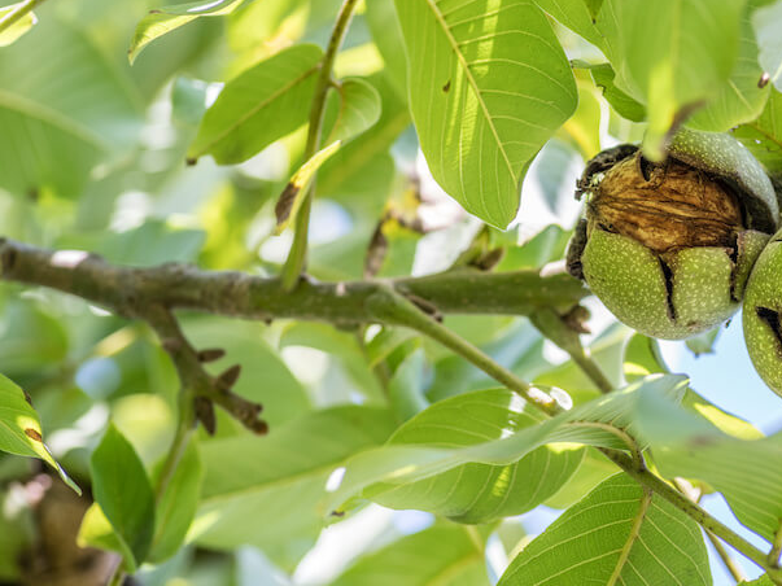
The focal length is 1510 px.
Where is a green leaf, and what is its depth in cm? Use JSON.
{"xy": [520, 441], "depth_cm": 32.8}
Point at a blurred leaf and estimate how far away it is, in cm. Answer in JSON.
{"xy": [479, 73], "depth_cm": 39.2}
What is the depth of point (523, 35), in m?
0.389
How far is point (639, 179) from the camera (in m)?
0.392
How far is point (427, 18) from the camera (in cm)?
40.0
